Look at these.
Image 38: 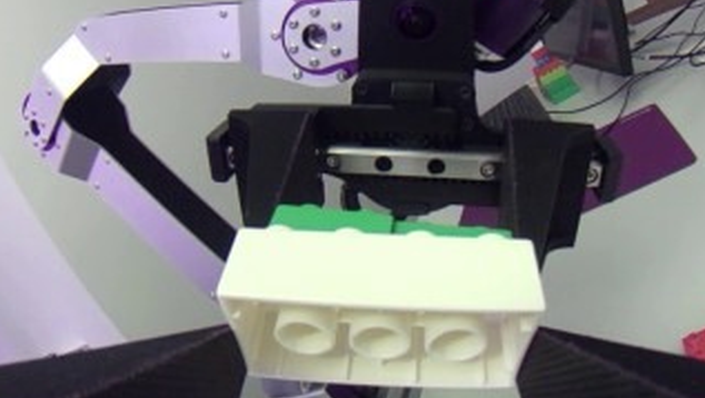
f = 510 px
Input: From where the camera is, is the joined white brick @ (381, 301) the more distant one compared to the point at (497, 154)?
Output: no
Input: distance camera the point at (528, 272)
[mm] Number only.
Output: 97
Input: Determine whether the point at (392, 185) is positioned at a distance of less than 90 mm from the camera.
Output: no
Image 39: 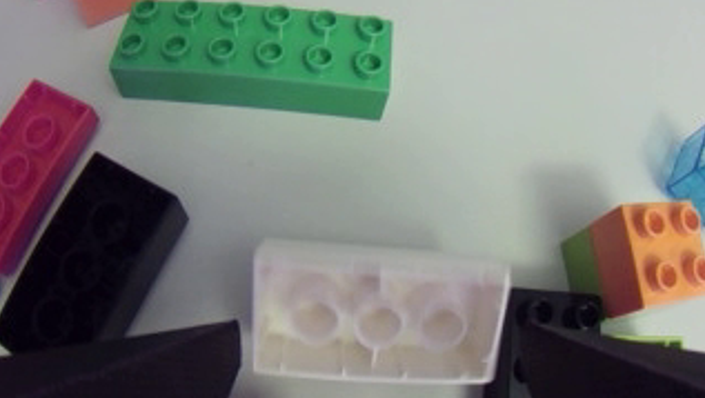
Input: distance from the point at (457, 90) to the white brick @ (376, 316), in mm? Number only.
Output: 99
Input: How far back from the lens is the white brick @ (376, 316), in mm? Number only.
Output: 124
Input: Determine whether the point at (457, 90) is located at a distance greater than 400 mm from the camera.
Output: no
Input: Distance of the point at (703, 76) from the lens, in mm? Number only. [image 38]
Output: 649
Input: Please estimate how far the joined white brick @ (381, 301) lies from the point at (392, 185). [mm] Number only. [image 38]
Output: 108
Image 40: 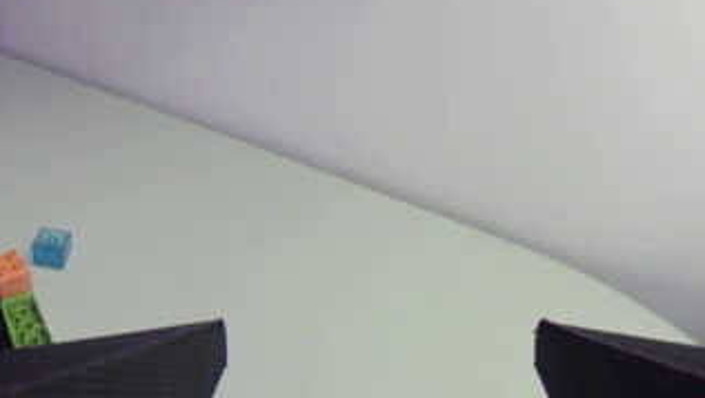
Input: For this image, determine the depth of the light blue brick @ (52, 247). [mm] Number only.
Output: 394
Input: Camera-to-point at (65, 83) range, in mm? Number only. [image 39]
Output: 168
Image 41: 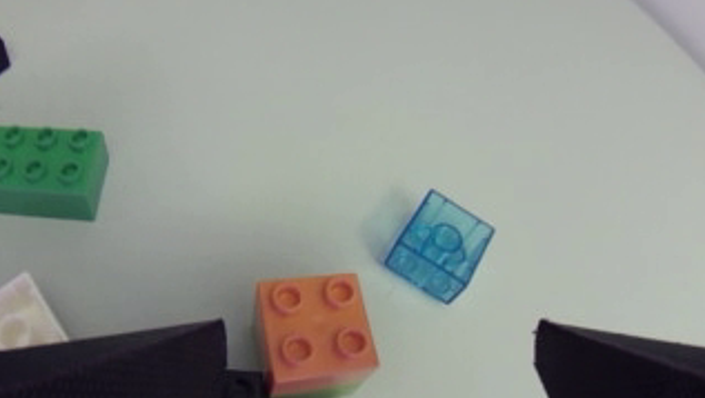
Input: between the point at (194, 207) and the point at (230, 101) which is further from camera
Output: point at (230, 101)
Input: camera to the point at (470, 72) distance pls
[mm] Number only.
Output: 290
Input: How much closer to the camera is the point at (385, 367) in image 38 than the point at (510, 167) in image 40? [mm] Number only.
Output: 584
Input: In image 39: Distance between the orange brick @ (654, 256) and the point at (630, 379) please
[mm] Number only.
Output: 73
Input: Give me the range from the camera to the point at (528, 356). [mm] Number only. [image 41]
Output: 194
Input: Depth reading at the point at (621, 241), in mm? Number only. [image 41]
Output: 244
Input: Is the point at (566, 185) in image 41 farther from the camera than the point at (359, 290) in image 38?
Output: yes
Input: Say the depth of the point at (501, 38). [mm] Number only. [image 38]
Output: 236
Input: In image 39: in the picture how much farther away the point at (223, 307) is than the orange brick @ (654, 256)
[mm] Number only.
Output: 21
